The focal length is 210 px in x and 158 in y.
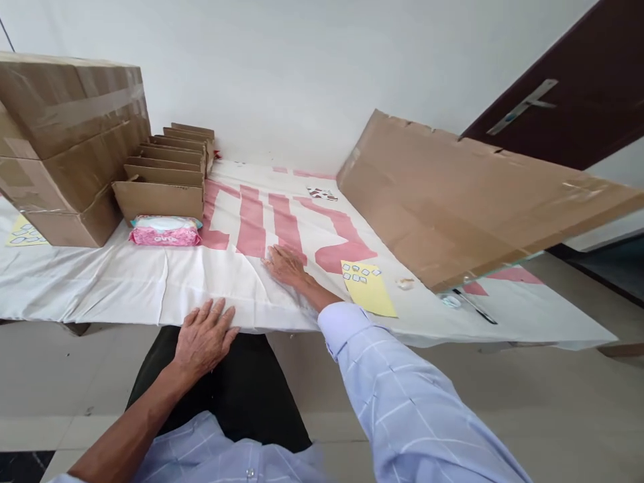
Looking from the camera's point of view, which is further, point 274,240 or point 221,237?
point 274,240

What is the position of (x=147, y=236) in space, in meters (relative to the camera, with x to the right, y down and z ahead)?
(-0.425, -0.018, 0.427)

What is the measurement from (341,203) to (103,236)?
91.8 cm

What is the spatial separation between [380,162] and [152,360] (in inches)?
40.80

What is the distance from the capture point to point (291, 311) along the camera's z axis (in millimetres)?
489

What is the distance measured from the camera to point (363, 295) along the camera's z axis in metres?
0.627

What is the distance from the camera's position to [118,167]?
428 mm

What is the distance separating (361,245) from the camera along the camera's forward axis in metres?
0.809

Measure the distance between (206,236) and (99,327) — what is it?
0.702 metres

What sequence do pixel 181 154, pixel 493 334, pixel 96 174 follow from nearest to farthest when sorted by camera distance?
pixel 96 174
pixel 181 154
pixel 493 334

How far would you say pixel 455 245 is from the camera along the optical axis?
2.312ft

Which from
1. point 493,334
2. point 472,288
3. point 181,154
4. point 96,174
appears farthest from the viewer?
point 472,288

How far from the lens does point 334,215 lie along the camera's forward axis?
918 mm

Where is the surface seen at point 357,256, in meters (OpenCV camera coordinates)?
(0.106, 0.065, 0.750)

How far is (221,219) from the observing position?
65.0cm

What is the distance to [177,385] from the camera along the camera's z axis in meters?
0.266

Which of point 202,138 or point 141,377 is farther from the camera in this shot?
point 202,138

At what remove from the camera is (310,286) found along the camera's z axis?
18.65 inches

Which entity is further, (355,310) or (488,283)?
(488,283)

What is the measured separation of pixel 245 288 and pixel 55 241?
477mm

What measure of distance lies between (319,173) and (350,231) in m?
0.671

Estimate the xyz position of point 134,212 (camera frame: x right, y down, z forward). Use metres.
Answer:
(-0.479, -0.104, 0.437)

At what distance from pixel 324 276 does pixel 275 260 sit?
0.167 m
